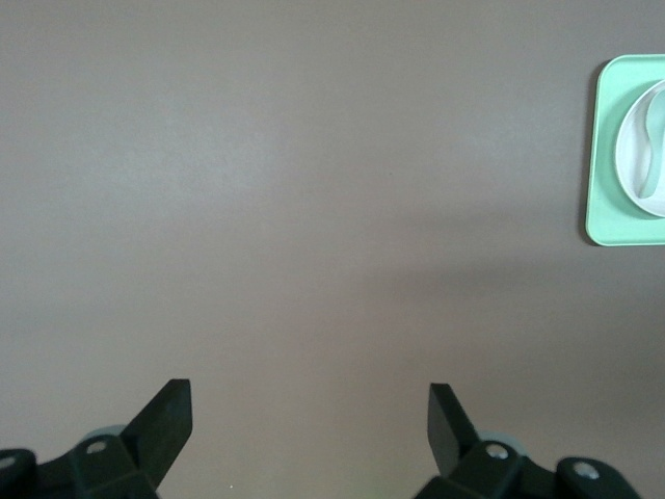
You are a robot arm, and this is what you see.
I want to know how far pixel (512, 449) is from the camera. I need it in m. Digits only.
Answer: 0.106
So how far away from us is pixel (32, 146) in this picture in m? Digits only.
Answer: 0.563
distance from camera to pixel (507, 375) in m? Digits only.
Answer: 0.631
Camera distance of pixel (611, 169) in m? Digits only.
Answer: 0.577
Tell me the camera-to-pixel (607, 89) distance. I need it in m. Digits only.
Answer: 0.560
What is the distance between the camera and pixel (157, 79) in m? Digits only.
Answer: 0.553
